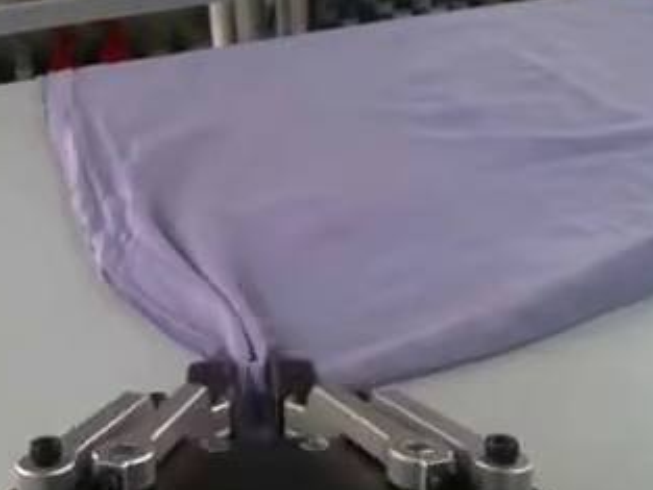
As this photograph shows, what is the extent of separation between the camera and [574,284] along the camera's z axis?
27.7 cm

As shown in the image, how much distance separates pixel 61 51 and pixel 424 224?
904 millimetres

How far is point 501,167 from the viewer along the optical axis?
0.363 m

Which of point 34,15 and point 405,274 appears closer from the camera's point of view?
point 405,274

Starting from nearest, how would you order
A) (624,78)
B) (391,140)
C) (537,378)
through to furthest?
(537,378), (391,140), (624,78)

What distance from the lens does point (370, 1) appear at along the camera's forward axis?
125.9 centimetres

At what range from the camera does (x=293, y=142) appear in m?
0.378

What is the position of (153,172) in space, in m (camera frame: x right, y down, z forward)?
(-0.091, -0.038, 0.349)

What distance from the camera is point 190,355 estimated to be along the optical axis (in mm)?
247

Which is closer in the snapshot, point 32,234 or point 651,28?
point 32,234

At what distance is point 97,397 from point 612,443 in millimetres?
162

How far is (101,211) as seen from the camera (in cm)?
31.7

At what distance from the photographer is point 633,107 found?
421 mm

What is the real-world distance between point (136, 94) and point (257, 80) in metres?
0.079

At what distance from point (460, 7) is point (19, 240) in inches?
44.11

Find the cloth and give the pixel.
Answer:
[261, 365]

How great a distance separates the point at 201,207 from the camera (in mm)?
324

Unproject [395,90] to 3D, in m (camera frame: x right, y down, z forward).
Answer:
(0.041, -0.095, 0.430)
